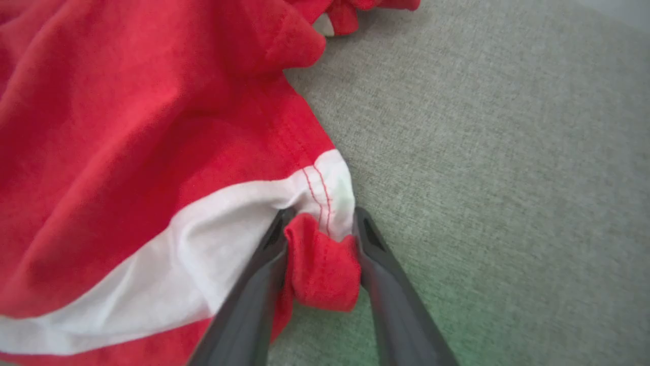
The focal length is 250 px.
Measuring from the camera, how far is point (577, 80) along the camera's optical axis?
0.424 ft

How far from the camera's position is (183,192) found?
0.10m

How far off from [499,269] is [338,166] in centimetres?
8.0

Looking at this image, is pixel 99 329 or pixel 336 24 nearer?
pixel 99 329

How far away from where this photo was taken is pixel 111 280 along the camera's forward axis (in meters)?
0.09

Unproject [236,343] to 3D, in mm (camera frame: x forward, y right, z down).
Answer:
(63, -23, 36)

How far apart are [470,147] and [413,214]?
4.4 cm

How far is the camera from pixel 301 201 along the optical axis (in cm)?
10.5

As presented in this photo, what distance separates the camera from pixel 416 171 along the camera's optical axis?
0.11m

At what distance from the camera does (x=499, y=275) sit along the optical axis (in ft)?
0.34

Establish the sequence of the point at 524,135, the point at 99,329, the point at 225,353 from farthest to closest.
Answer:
the point at 524,135 → the point at 99,329 → the point at 225,353

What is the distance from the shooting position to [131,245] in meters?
0.10

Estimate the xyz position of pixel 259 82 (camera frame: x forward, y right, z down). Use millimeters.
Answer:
(126, -34, -60)

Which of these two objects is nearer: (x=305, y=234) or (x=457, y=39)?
(x=305, y=234)

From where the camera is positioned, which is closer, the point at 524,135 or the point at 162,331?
the point at 162,331

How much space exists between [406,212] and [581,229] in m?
0.08

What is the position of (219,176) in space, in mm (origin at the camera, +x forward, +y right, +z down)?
(105, -45, -11)

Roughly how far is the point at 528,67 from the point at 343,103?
0.339 ft

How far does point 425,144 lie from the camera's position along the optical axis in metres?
0.12

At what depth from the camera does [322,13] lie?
0.413 feet

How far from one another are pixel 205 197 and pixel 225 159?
0.064 feet

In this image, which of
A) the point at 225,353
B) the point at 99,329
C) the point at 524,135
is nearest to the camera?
the point at 225,353

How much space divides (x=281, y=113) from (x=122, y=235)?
0.09 meters
